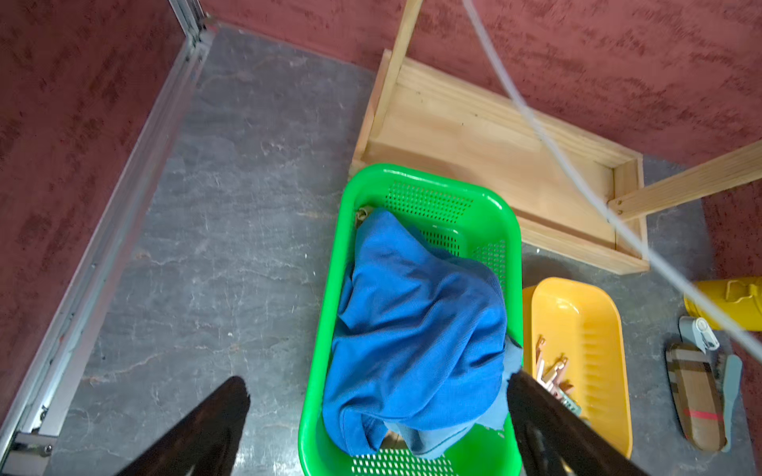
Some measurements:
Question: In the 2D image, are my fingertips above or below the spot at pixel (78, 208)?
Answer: below

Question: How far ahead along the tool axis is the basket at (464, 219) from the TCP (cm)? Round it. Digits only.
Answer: 35

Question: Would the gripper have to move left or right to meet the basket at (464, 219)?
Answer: right

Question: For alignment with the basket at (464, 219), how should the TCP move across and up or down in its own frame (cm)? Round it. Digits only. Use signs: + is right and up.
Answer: [15, -9]

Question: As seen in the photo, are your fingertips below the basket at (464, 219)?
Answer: yes

